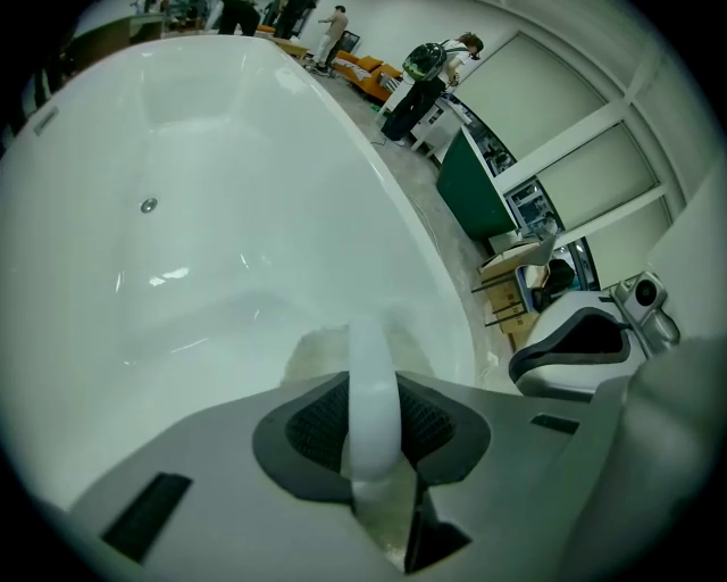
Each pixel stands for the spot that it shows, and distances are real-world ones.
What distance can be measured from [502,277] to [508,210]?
2.464 ft

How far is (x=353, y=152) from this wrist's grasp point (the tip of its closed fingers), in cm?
21.7

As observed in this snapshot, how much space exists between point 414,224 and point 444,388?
5.41 inches

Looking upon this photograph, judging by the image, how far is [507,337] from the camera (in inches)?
62.94

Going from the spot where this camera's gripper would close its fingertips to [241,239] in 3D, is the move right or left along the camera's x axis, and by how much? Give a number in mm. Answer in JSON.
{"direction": "left", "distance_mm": 371}

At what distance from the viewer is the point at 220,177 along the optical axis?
0.450 m

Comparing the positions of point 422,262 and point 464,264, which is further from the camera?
point 464,264

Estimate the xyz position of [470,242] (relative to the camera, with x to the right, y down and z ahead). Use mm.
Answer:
(1246, -560, 1795)

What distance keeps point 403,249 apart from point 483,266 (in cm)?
187.0

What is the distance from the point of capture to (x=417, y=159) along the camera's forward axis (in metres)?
1.820

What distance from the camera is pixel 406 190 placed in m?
1.390

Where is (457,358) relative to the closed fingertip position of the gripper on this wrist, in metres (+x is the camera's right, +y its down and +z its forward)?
(0.079, 0.011, 0.035)

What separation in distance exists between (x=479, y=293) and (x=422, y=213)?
3.214ft

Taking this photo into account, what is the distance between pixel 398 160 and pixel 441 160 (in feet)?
3.510

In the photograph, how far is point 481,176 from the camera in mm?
1330

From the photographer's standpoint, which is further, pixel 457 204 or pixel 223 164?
pixel 457 204

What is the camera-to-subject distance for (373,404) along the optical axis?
8.9 cm

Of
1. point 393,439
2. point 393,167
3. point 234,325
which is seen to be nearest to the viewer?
point 393,439

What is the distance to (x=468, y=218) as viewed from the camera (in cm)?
169.1

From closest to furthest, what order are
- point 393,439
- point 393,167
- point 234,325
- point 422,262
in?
1. point 393,439
2. point 422,262
3. point 234,325
4. point 393,167

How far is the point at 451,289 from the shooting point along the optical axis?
152 mm

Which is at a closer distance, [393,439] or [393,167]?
[393,439]

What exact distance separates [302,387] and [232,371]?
0.365m

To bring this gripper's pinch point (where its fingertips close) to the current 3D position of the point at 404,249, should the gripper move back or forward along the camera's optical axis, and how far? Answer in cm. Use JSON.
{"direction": "forward", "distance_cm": 5.4}

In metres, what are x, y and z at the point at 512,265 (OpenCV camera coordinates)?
(1.335, -0.225, 1.261)

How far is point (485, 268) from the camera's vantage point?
152.7 cm

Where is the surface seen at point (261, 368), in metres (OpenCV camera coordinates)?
(-0.226, 0.173, 0.328)
